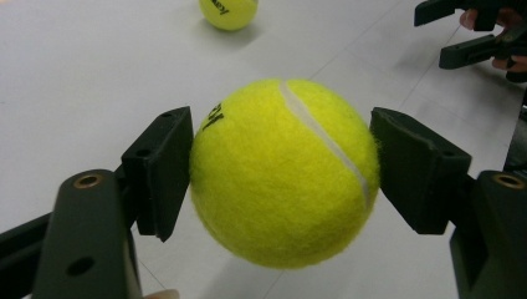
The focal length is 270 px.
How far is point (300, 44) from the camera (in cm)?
32.0
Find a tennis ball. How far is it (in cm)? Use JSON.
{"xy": [284, 163], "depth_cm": 6.7}
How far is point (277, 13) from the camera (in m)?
0.349
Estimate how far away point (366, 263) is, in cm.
19.1
